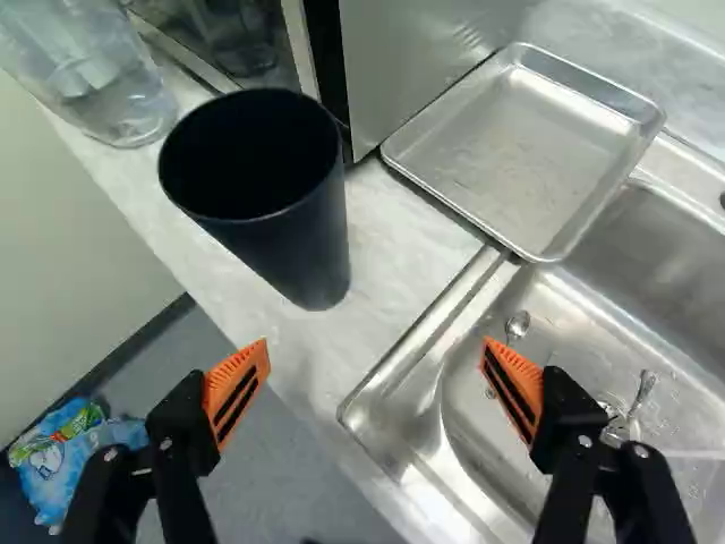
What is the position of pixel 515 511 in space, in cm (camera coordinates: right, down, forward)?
(11.7, 18.4, 21.6)

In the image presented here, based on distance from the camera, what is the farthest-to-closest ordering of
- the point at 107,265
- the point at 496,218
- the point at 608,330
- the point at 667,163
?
the point at 107,265, the point at 608,330, the point at 667,163, the point at 496,218

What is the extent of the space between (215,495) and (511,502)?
1092 millimetres

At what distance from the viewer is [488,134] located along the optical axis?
1.161ft

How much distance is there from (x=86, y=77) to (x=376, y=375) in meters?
0.44

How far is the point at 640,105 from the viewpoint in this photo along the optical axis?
349 mm

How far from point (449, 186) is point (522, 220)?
9.2 centimetres

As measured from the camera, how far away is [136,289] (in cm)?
97.5

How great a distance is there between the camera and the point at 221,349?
1.12 metres

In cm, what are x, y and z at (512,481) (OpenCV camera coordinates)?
(20.5, 28.6, 39.0)

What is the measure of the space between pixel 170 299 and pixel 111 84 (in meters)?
1.02

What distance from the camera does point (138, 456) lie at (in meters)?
0.10

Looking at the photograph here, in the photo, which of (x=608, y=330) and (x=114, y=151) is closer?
(x=114, y=151)

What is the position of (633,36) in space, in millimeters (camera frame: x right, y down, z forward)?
(340, -324, 327)

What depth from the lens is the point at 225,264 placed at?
29.8cm

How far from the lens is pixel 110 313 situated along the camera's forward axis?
3.129 feet

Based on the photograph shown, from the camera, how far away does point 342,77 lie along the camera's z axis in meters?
0.21

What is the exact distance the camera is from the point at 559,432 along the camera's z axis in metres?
0.11

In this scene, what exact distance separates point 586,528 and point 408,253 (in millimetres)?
245

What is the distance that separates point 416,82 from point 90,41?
34.1cm

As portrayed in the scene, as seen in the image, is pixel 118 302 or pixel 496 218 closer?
pixel 496 218

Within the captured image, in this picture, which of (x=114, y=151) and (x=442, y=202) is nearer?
(x=442, y=202)

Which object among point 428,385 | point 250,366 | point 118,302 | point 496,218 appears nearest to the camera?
point 250,366
